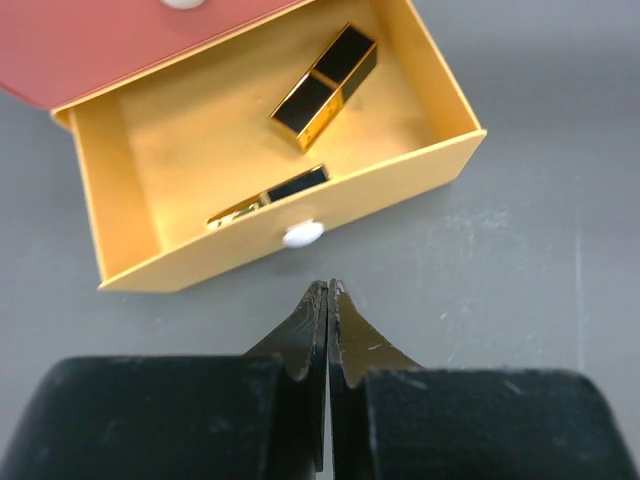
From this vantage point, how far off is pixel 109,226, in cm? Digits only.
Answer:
19.7
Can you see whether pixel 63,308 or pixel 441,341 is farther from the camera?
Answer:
pixel 63,308
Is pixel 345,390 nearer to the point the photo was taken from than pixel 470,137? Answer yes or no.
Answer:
yes
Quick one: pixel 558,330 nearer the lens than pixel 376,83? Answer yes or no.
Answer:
yes
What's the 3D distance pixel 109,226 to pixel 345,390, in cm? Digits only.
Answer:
19.1
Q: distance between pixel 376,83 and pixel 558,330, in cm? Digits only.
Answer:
17.7
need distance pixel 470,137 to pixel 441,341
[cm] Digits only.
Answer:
11.0
